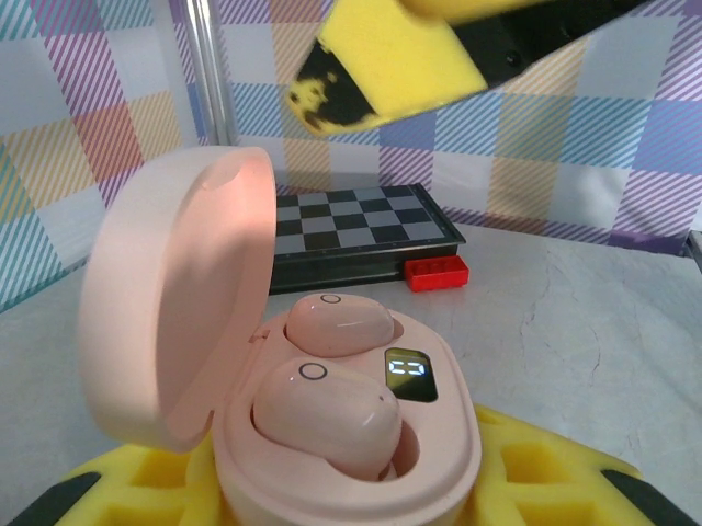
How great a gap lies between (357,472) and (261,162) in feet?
0.18

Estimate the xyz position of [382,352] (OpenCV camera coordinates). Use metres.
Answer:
(0.007, 0.016, 0.079)

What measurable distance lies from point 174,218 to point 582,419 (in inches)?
14.44

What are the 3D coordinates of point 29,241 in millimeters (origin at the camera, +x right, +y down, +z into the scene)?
(-376, -27, 507)

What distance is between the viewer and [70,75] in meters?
0.52

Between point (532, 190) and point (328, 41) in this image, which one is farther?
point (532, 190)

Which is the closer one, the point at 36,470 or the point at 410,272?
the point at 36,470

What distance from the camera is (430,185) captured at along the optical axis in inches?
26.87

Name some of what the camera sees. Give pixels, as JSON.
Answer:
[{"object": "lid", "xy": [177, 308]}]

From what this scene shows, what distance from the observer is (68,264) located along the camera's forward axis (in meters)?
0.56

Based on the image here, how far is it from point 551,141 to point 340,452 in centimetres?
62.9

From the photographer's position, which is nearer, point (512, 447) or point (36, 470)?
point (512, 447)

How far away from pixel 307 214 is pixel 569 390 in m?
0.35

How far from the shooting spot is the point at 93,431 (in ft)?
1.10

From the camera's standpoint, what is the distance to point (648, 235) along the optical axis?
590mm

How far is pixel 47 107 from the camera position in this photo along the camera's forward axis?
502mm

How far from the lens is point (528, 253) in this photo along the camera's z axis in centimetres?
53.5

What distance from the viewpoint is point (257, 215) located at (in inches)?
3.48
